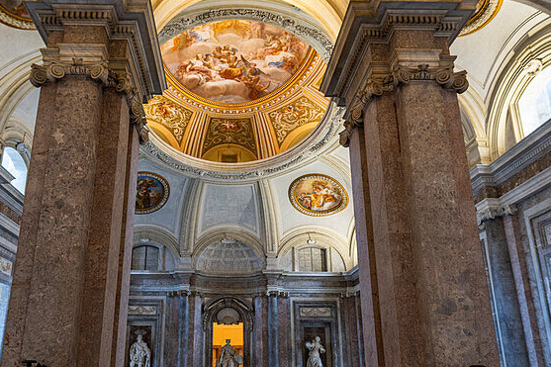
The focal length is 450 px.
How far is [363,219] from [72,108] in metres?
3.96

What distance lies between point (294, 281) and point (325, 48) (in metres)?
9.50

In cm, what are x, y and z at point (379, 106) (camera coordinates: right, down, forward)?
(125, -91, 585)

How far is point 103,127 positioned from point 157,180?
12.5 m

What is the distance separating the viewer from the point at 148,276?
17.5 m

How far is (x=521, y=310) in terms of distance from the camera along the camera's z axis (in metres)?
10.2

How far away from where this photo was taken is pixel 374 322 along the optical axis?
5.48 m

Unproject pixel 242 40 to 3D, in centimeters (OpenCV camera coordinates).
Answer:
(-117, -457, 1524)

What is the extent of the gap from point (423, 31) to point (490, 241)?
22.6ft

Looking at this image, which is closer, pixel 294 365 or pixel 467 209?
pixel 467 209

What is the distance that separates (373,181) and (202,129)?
40.3 ft

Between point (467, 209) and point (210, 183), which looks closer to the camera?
point (467, 209)

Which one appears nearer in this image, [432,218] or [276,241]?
[432,218]

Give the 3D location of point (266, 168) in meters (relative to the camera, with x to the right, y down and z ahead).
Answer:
(-0.42, -0.47, 16.98)

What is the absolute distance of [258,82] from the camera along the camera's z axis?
1649 centimetres

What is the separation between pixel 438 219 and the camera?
16.3 ft

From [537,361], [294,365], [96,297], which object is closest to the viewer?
[96,297]

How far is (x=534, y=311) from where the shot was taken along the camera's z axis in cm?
1001

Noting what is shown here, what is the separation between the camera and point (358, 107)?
6.45 m

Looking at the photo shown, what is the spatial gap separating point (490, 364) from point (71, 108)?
5.27 m

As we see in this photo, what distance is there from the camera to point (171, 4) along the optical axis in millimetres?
7973

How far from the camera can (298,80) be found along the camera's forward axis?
16.2 meters

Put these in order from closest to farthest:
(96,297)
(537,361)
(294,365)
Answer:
(96,297), (537,361), (294,365)
